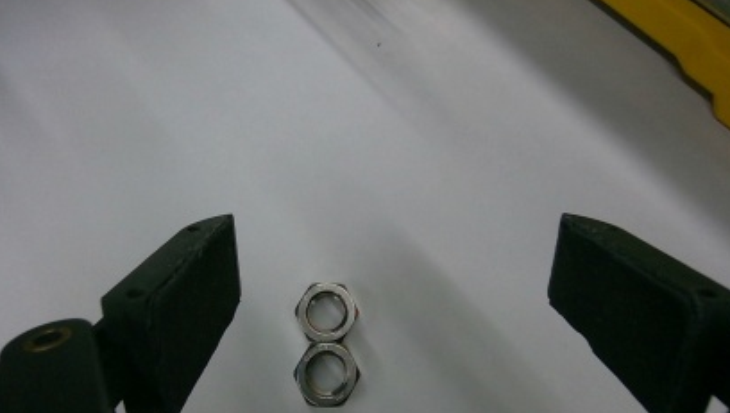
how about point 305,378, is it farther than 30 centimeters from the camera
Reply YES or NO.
NO
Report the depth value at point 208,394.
14.0 centimeters
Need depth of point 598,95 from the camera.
18.4 centimeters
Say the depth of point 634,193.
16.9 centimeters
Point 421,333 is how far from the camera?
14.9 centimeters
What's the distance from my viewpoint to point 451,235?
16.2 centimeters
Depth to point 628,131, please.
17.9 centimeters
